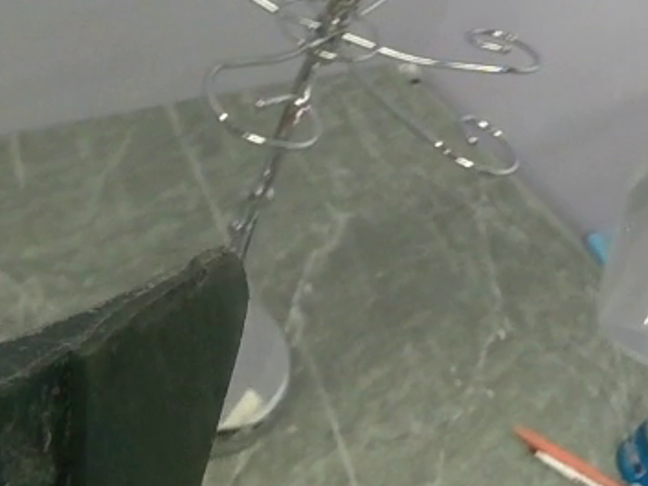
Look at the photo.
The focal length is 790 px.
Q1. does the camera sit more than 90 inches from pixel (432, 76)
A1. no

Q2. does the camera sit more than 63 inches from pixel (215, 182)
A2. no

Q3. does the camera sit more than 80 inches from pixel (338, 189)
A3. no

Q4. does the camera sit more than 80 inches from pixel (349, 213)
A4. no

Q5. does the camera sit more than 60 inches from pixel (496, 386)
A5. no

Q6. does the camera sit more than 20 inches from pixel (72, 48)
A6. yes

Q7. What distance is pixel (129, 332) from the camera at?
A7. 4.4 inches

